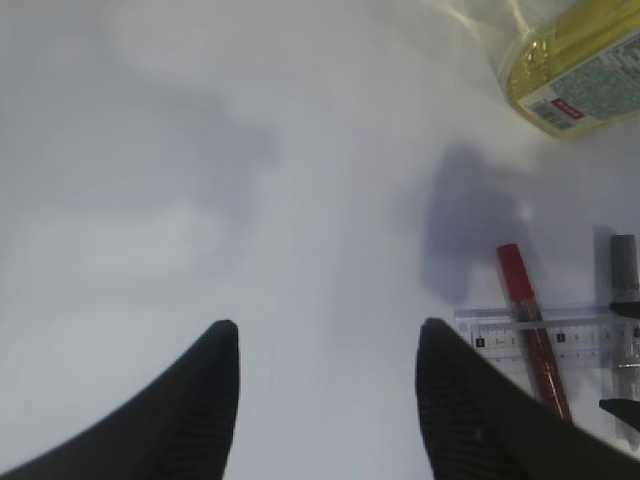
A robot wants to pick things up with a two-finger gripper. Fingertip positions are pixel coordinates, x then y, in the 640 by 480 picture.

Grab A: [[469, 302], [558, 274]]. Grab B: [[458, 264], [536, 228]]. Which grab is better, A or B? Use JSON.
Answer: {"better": "A", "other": "off_balance"}

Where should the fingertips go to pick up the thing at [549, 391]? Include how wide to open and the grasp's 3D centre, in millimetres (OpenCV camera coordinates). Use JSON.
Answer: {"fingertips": [[476, 314], [580, 295]], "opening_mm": 67, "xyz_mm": [126, 49, 298]}

